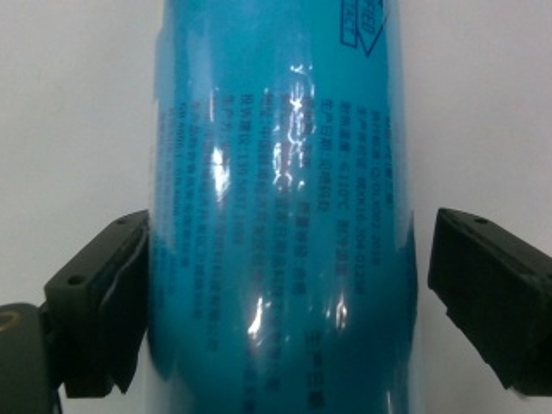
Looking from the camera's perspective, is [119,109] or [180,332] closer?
[180,332]

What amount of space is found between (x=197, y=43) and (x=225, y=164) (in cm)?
2.2

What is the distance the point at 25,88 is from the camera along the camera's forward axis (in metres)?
0.113

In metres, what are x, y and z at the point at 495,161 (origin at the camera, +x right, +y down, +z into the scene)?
(0.075, -0.016, 0.130)

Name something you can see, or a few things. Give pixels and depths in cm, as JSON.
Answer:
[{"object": "roll", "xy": [283, 130], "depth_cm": 5.8}]

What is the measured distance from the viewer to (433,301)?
109 mm

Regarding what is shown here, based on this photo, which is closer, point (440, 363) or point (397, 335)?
point (397, 335)

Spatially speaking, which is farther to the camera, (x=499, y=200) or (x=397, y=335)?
(x=499, y=200)

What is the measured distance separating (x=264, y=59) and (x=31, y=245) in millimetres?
92

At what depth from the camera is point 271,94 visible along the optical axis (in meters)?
0.058

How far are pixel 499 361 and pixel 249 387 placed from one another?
51 millimetres

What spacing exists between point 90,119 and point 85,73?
0.016 meters

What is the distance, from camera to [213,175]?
0.058m

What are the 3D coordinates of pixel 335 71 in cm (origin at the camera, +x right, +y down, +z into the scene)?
(1.0, -2.2, 6.1)

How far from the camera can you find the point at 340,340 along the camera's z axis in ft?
0.187

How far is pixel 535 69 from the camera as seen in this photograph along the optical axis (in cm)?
13.7

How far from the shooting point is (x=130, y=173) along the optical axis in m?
0.114

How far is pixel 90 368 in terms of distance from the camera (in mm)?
63
